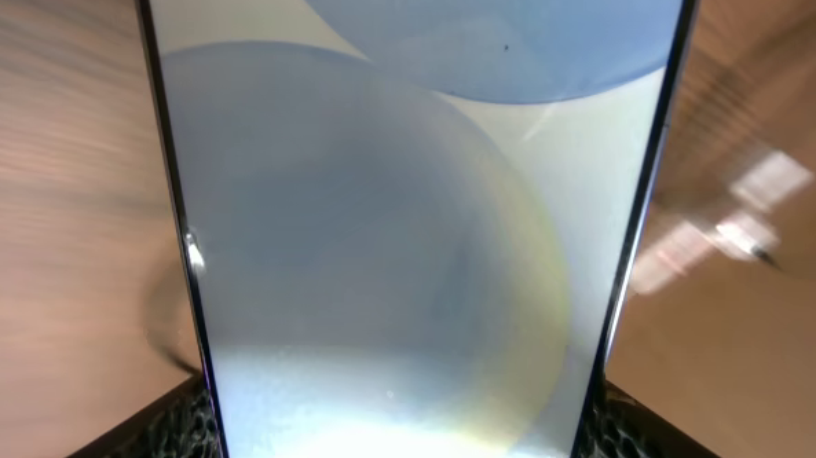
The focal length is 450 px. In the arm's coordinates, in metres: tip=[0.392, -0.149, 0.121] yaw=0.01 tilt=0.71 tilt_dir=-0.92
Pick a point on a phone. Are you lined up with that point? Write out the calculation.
Phone: at (412, 135)
Where the gripper would land, going straight down: (404, 399)
Offset right in the image ≈ 0.013 m
Offset up in the image ≈ 0.050 m
Image right, in the arm's axes = (cos(yaw), sin(yaw)) = (cos(0.01), sin(0.01)) = (1.000, 0.010)
Image up, in the arm's axes = (-sin(yaw), cos(yaw)) = (-0.010, 1.000)
Move = offset right × image right + offset up × image up = 0.013 × (1.000, 0.010) + 0.050 × (-0.010, 1.000) = (0.012, 0.050) m
New position = tip + move = (0.392, -0.149) + (0.012, 0.050) = (0.404, -0.099) m
Distance to move = √(0.012² + 0.050²) = 0.051 m
Lined up (within 0.02 m)? 0.051 ≥ 0.02, so no
